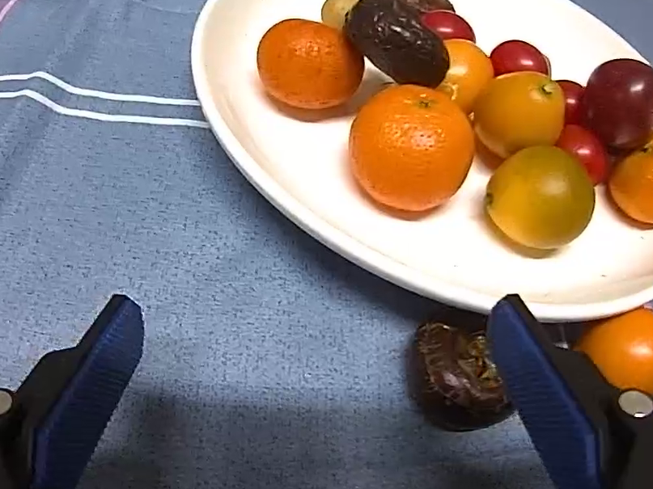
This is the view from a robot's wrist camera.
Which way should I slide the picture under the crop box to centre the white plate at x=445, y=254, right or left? left
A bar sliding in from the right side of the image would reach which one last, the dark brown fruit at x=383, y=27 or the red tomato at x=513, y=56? the dark brown fruit
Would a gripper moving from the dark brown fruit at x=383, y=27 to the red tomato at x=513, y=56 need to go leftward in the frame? no
